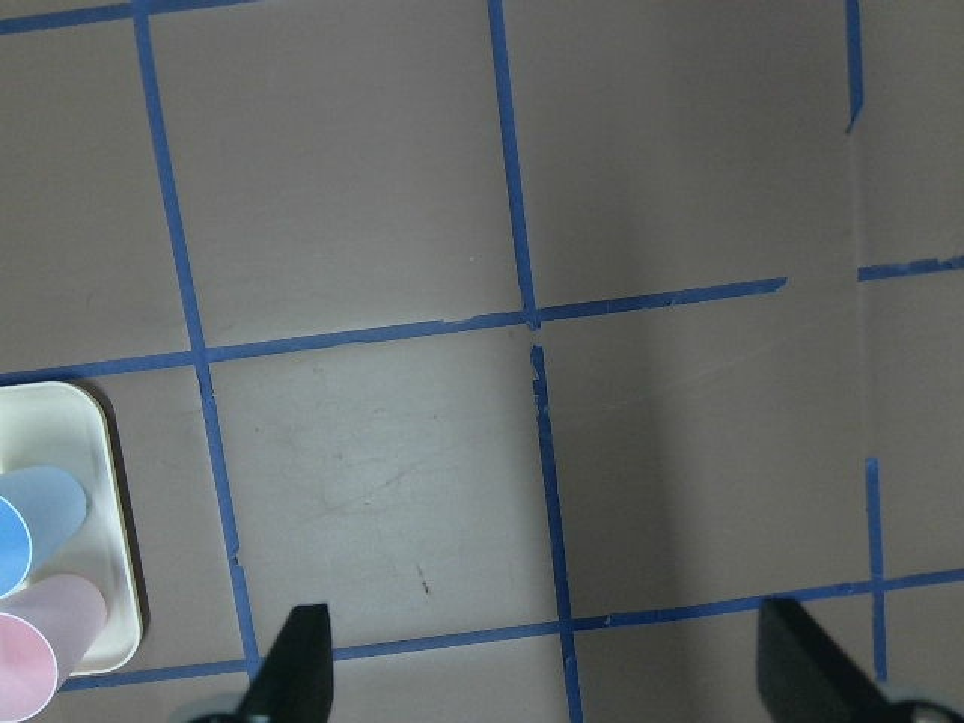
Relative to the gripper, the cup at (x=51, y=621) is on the left.
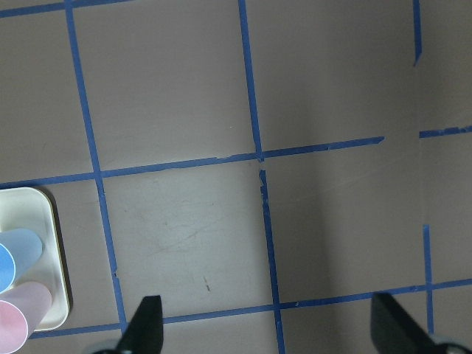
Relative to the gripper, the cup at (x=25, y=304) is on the left.
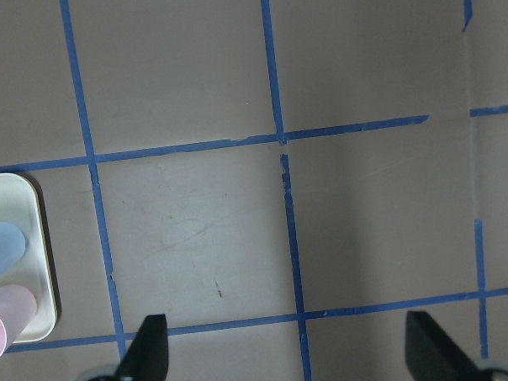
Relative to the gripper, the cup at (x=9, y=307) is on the left.
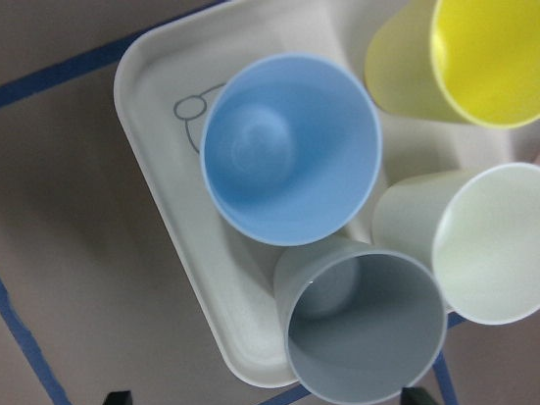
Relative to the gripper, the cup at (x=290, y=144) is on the right.
